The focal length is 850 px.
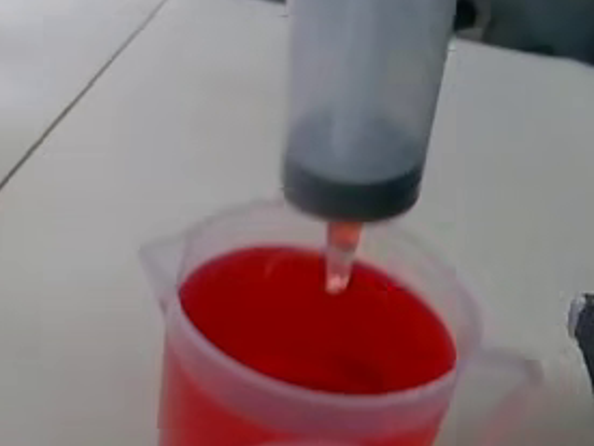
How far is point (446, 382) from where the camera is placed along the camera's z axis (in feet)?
0.728

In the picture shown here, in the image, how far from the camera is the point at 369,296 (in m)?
0.260

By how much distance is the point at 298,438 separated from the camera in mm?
212

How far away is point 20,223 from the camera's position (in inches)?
16.13

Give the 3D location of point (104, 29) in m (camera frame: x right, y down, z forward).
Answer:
(-0.142, -0.143, 0.620)

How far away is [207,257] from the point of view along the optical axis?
0.249m

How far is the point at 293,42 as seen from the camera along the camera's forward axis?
8.37 inches

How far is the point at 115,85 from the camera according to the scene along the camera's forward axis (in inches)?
21.34

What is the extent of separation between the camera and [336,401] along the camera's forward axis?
203mm

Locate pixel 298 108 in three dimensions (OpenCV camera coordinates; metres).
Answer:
(0.000, -0.029, 0.221)

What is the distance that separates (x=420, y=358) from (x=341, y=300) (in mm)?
29

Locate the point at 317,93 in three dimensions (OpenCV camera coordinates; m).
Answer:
(0.005, -0.032, 0.215)

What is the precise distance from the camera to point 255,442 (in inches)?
8.57
